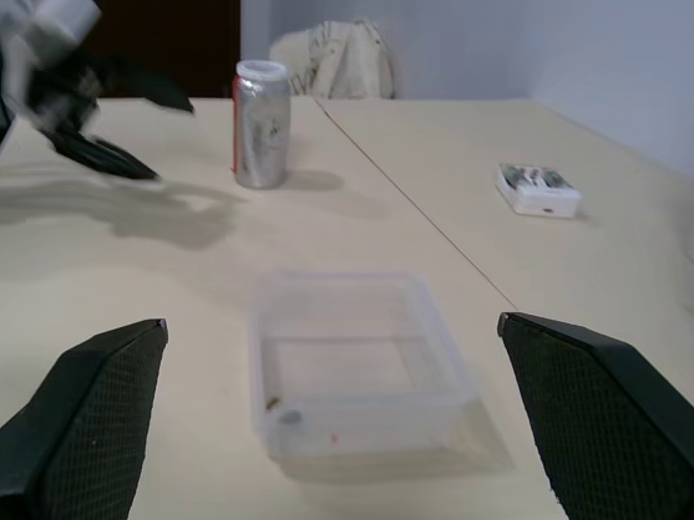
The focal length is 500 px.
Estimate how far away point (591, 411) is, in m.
0.073
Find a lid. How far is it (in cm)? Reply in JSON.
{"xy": [262, 71], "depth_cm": 44.3}
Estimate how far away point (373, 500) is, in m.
0.235
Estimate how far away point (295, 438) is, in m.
0.240
